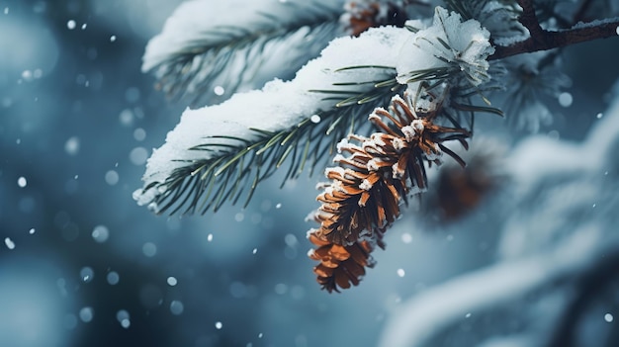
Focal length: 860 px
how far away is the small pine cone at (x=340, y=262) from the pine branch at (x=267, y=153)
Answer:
5.9 centimeters.
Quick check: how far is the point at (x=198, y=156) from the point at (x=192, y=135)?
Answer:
0.9 centimeters.
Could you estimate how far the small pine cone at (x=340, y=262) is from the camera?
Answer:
37.3 centimeters.
